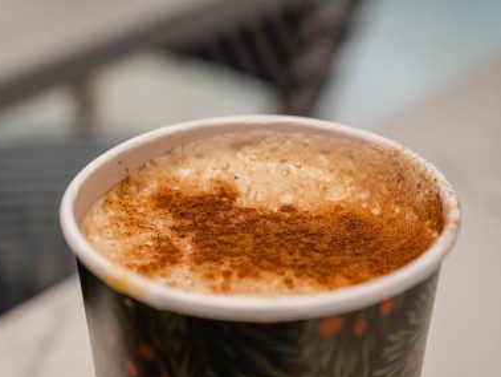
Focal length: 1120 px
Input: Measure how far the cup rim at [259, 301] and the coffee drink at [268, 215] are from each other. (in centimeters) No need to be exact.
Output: 6 centimeters.
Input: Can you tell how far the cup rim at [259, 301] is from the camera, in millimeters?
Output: 209 millimeters.
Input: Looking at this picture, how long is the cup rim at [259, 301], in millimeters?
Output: 73 millimeters.
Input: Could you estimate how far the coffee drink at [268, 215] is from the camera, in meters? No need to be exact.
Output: 0.27 meters.
